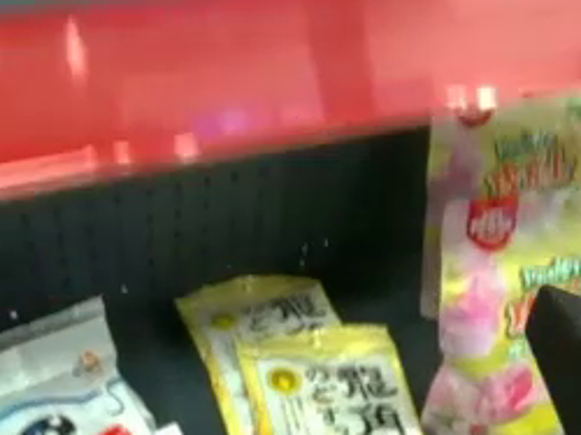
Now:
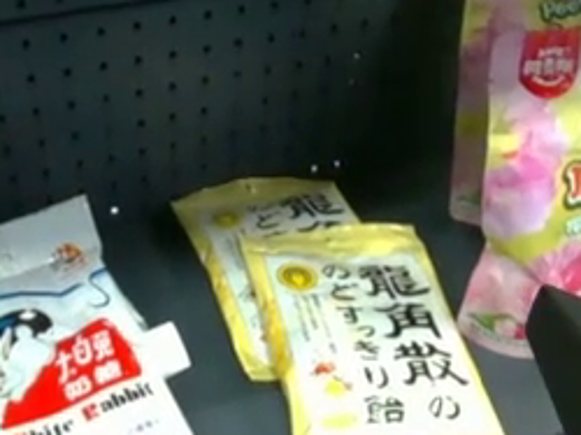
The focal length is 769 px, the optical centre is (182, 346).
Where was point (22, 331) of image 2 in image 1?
out of view
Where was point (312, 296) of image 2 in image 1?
[296, 399]
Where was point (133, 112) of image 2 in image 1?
[144, 233]
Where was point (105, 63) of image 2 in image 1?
[120, 197]
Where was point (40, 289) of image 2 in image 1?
[65, 396]
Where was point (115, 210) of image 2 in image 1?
[126, 309]
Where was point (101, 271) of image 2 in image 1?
[116, 379]
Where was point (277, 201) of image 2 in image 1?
[268, 302]
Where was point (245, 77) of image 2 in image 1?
[240, 201]
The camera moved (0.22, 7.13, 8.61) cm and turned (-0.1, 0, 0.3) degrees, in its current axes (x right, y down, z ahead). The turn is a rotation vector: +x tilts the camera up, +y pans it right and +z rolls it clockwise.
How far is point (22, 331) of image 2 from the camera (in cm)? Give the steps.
Same point in image 1: out of view, so can't triangulate
Estimated depth ~ 45.1 cm
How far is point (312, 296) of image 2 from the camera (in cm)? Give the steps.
Same point in image 1: (296, 399)
Lens distortion: small
With the camera's turn undone = (296, 399) rotated by (0.1, 0, -0.3) degrees = (296, 397)
Disparity in y = 397 - 296 = 101 px
Pixels from centre = 397 - 346 = 51 px
Depth = (focal length * move down - pixels from centre * move ahead) / disparity = (769 * 7.13 - 51 * 8.61) / 101 = (5482.97 - 439.11) / 101 = 5043.86 / 101 = 49.9 cm
